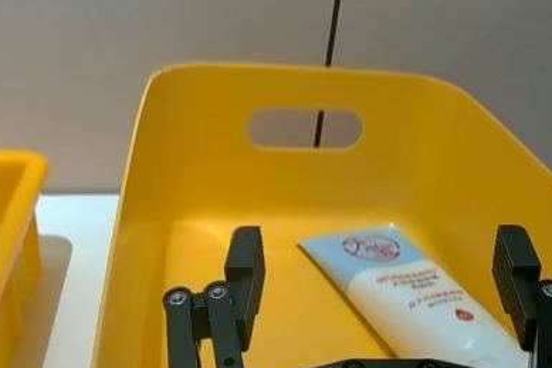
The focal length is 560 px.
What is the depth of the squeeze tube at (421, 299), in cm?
33.1
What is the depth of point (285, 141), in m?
0.427
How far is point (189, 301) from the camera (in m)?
0.143
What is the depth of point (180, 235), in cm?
37.1
